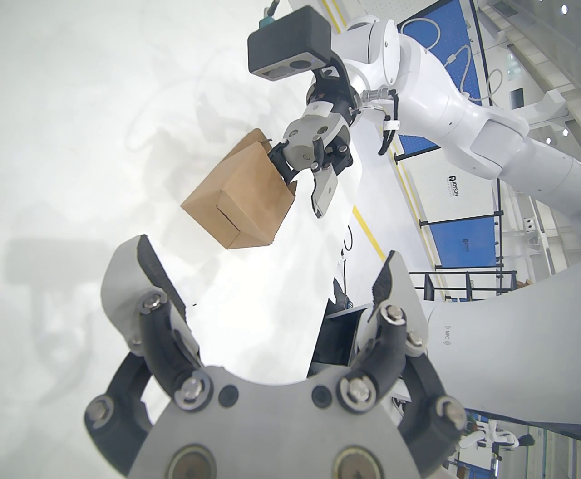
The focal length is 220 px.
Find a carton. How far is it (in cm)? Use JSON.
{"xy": [240, 200], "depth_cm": 21.0}
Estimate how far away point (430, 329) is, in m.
0.436
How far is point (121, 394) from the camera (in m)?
0.067
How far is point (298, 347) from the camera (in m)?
0.386
